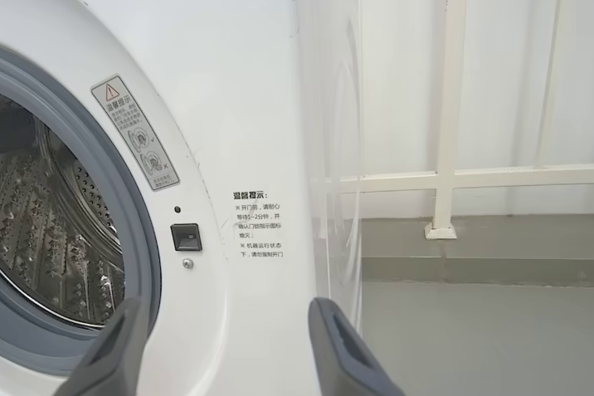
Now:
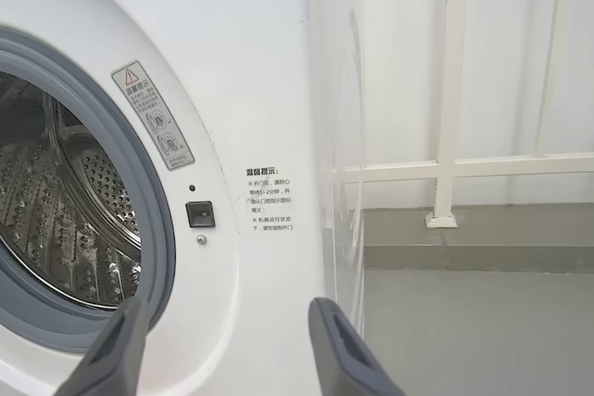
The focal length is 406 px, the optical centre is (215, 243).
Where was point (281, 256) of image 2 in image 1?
[271, 283]
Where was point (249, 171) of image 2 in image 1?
[236, 194]
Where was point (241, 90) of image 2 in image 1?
[228, 109]
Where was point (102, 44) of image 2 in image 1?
[81, 58]
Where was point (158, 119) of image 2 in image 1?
[140, 137]
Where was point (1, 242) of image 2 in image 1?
out of view
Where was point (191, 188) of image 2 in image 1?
[176, 209]
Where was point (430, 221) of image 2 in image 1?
[429, 232]
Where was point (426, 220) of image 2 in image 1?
[424, 231]
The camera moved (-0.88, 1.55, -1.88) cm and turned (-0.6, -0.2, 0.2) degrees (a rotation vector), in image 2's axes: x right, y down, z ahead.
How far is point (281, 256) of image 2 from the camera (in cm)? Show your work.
In image 1: (271, 283)
Lens distortion: small
Corrected for the turn = (271, 283) rotated by (0.6, 0.2, -0.2) degrees = (273, 279)
Shift in y = 279 - 256 = 23 px
Pixels from centre = 279 - 243 = 36 px
Depth = (focal length * move down - pixels from centre * move ahead) / shift = (406 * 1.55 - 36 * (-1.88)) / 23 = (629.3 - (-67.68)) / 23 = 696.98 / 23 = 30.3 cm
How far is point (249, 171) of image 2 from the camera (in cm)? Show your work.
In image 1: (236, 194)
Lens distortion: small
Corrected for the turn = (236, 194) rotated by (0.6, 0.2, -0.2) degrees = (237, 190)
Shift in y = 190 - 171 = 19 px
Pixels from centre = 190 - 243 = -53 px
Depth = (focal length * move down - pixels from centre * move ahead) / shift = (406 * 1.55 - (-53) * (-1.88)) / 19 = (629.3 - 99.64) / 19 = 529.66 / 19 = 27.9 cm
